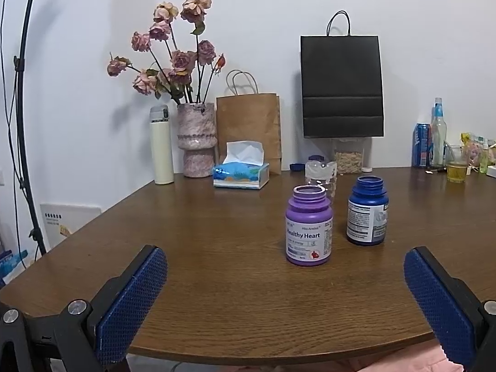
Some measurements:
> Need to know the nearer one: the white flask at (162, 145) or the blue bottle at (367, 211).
the blue bottle
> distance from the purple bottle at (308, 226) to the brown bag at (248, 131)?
0.604 m
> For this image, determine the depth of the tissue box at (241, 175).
0.730 m
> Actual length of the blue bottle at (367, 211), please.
0.107 m
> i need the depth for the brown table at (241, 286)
0.313 m
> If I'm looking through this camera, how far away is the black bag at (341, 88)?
0.825 m
